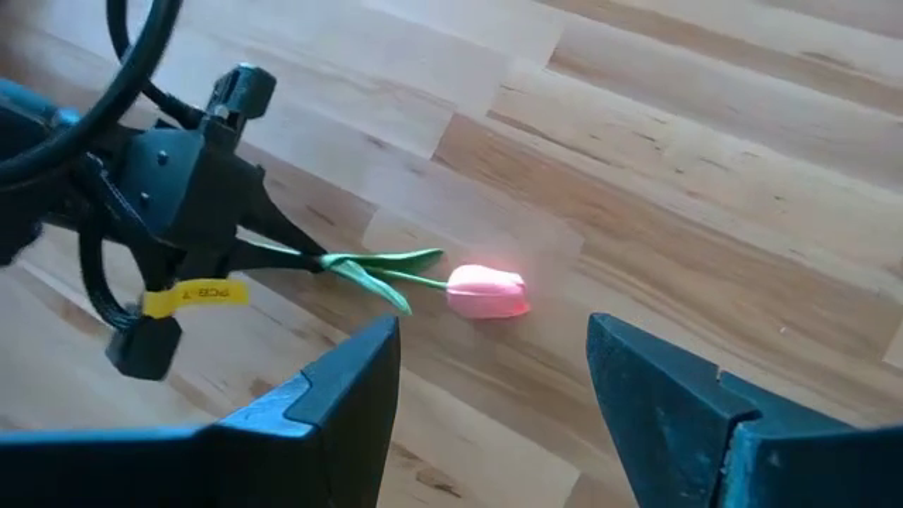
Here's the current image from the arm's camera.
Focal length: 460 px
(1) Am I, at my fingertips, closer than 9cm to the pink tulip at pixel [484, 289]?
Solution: no
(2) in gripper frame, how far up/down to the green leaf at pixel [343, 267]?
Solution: 6.5cm down
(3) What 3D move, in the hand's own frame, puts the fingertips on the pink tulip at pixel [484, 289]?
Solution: 0.4cm to the right, 6.4cm down, 16.0cm forward
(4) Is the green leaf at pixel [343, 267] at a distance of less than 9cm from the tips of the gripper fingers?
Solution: no
